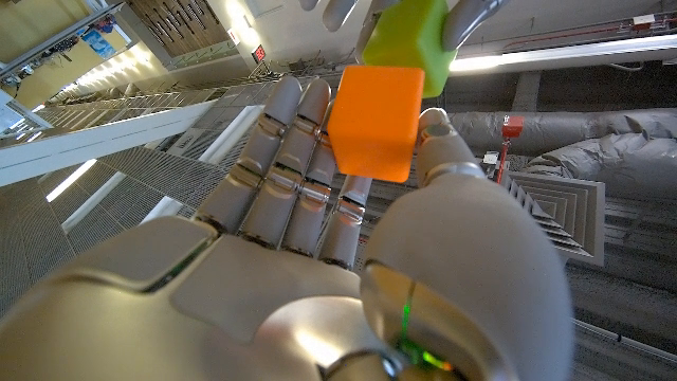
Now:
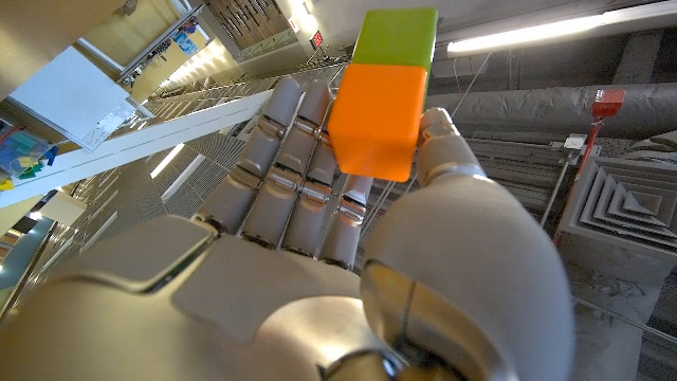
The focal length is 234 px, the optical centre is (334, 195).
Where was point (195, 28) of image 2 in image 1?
[112, 27]
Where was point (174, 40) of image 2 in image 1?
[82, 38]
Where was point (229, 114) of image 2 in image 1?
[156, 127]
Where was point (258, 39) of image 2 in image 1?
[193, 48]
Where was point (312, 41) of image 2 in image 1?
[254, 55]
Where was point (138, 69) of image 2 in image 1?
[27, 68]
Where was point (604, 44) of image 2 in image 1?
[503, 79]
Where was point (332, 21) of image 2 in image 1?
[275, 37]
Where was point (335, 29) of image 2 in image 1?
[278, 45]
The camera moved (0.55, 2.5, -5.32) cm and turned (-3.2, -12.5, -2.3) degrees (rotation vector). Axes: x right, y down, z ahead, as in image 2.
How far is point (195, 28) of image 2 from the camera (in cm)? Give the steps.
Match in image 1: (112, 27)
Lens distortion: small, but non-square pixels can throw off triangulation
Depth ~ 413.0 cm
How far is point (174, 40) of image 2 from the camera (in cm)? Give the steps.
Match in image 1: (82, 38)
Lens distortion: small, but non-square pixels can throw off triangulation
Depth ~ 398.2 cm
